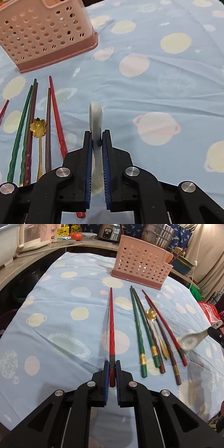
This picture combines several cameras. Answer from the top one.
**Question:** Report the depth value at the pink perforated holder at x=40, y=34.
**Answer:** 281 mm

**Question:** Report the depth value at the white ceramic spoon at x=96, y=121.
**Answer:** 112 mm

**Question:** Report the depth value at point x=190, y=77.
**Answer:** 219 mm

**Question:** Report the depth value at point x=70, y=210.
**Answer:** 70 mm

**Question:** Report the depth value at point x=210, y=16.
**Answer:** 283 mm

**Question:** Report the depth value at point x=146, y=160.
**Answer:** 179 mm

